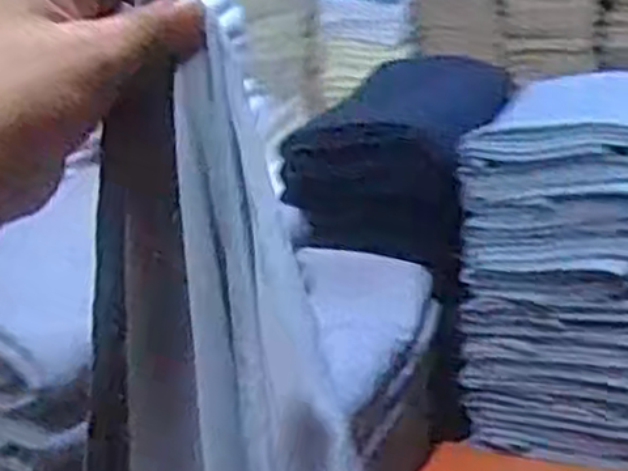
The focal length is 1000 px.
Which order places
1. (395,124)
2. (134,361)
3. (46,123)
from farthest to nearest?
(395,124), (134,361), (46,123)

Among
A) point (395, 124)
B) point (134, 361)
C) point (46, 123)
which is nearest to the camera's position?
point (46, 123)

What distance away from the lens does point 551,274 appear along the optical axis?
1300 millimetres

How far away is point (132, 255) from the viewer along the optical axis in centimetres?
42.0

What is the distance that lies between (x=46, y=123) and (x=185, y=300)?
0.085m

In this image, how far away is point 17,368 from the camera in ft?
2.129

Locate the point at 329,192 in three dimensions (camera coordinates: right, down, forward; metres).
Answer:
(0.024, -0.067, 1.581)

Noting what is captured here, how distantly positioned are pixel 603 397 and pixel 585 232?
0.740 ft

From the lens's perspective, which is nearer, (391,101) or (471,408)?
(471,408)

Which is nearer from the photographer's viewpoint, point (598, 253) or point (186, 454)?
point (186, 454)

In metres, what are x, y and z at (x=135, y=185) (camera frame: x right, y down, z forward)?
(-0.074, -0.021, 0.419)

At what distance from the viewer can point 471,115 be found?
5.352ft

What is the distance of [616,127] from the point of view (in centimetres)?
128.6

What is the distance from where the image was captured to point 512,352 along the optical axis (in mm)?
1345

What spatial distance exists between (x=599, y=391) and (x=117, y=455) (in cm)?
99.3

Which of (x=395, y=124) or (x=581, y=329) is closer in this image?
(x=581, y=329)

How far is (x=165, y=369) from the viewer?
416mm

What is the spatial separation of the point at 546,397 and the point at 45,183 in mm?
1062

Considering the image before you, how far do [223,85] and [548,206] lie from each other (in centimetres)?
94.9

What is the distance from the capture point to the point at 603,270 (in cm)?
127.7

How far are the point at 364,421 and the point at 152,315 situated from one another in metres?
0.753

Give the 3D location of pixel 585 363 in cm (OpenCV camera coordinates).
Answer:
(35.8, 16.8, 131.0)

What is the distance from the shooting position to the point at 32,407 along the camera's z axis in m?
0.655
